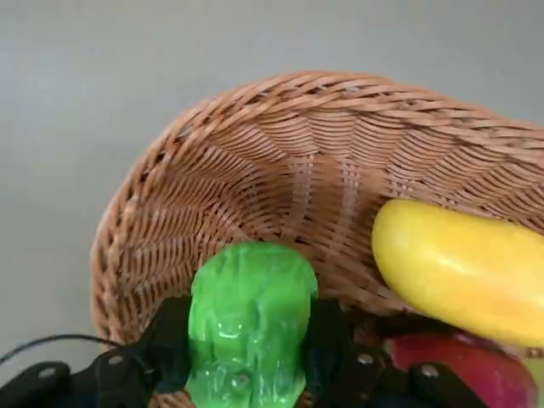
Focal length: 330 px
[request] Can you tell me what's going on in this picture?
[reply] A black gripper is holding a shiny, bumpy green object over a brown wicker basket, with a smooth yellow fruit-like item and a reddish one at the lower right.
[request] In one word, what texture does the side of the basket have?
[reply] Woven
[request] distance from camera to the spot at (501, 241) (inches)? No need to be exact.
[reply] 6in
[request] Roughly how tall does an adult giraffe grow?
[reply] An adult giraffe usually grows to about 4.5 to 5.5 metres tall.
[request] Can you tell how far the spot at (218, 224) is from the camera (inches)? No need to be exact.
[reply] 9in
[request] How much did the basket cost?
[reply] I can't tell the basket's price from a photo.
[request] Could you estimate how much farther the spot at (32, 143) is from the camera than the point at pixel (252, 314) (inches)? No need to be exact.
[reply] 5in
